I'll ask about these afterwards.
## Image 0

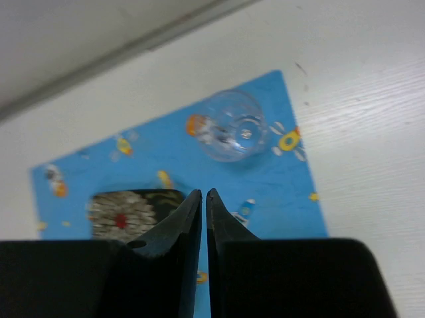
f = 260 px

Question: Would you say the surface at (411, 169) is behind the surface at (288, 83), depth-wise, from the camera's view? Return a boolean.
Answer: false

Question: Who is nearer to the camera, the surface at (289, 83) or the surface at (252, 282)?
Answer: the surface at (252, 282)

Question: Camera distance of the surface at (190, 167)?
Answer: 41.4 cm

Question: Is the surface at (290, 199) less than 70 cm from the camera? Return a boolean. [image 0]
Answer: true

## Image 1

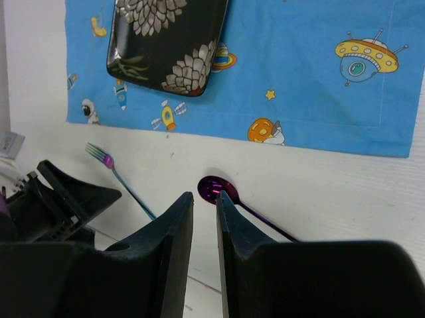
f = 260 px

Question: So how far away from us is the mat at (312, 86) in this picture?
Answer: 27.4 cm

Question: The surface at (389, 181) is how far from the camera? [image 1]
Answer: 24.9 cm

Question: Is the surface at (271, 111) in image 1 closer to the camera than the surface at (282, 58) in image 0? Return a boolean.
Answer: true

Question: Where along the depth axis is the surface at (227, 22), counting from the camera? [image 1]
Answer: 31.4 cm

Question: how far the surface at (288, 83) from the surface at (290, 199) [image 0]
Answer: 16.2 cm

